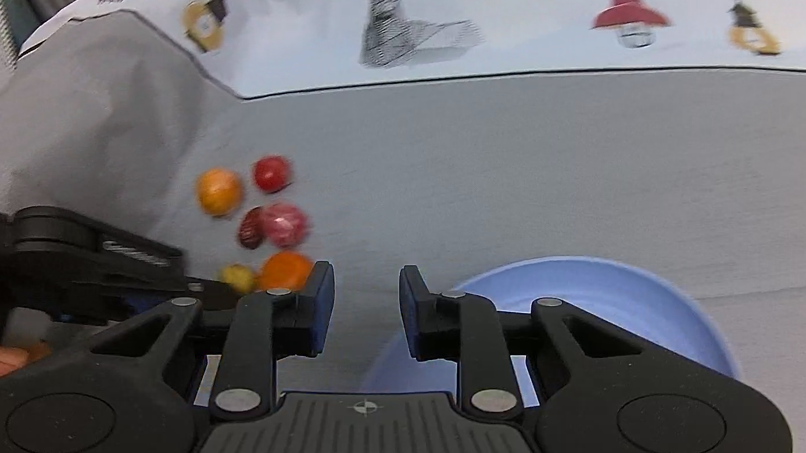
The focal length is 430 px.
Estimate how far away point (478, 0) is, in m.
0.406
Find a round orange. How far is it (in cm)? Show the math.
Location: (220, 190)
Opposite edges: (219, 168), (219, 216)
Span in the image = 216 - 168 = 48 px
True span ≈ 3.9 cm
Depth = focal length · true span / span in the image = 430 · 3.9 / 48 = 34.9 cm
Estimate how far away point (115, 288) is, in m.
0.166
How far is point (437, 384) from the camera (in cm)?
20.8
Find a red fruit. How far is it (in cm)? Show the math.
Location: (272, 172)
Opposite edges: (252, 174), (292, 174)
Span in the image = 292 - 252 = 40 px
True span ≈ 3.2 cm
Depth = focal length · true span / span in the image = 430 · 3.2 / 40 = 34.4 cm
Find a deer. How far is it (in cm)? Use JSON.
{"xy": [394, 39], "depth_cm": 43.1}
